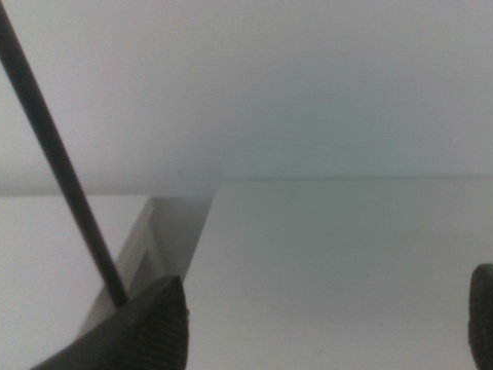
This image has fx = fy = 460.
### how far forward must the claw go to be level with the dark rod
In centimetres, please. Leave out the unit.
27.7

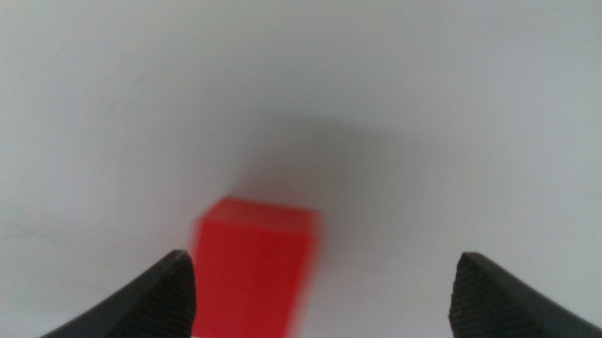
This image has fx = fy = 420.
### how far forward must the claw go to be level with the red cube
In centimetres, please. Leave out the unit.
4.9

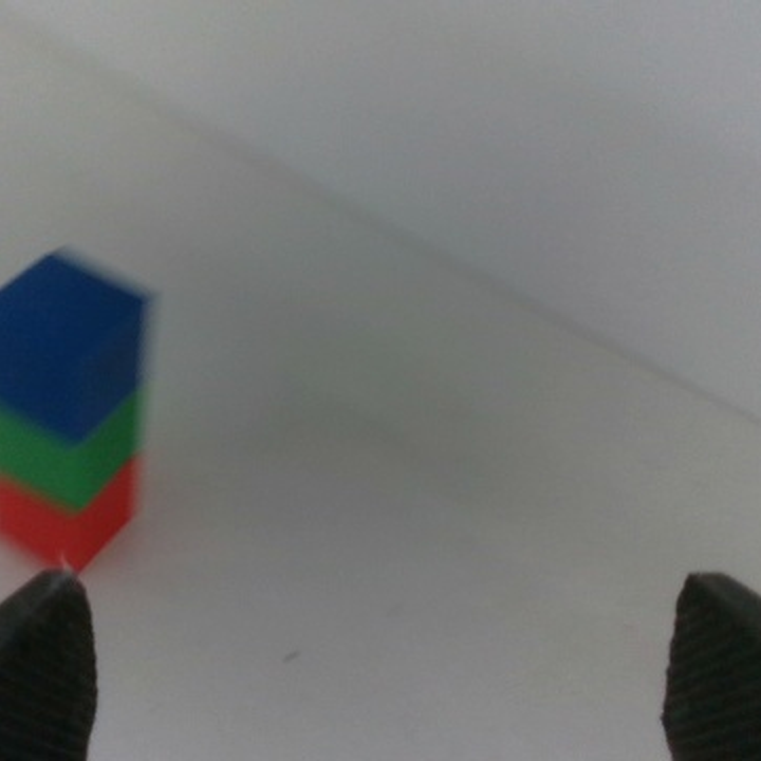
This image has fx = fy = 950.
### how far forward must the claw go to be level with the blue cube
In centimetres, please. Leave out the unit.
26.2

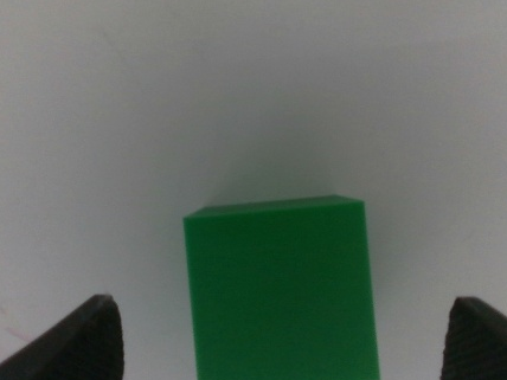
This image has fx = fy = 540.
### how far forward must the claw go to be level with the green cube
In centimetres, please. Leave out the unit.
2.4

